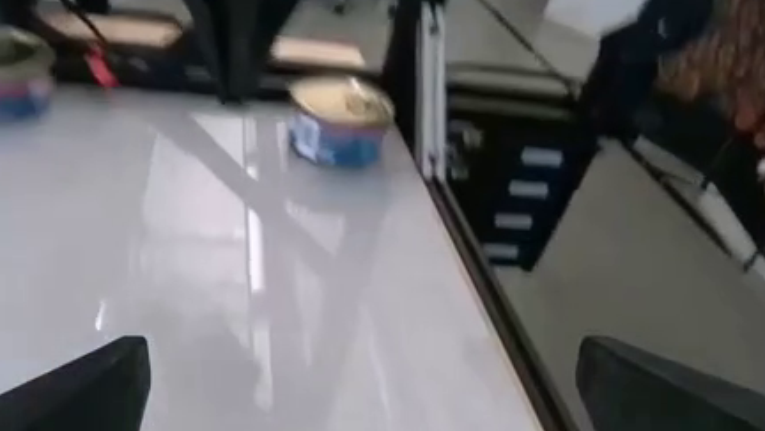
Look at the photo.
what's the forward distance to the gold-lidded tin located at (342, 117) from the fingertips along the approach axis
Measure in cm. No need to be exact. About 37 cm.
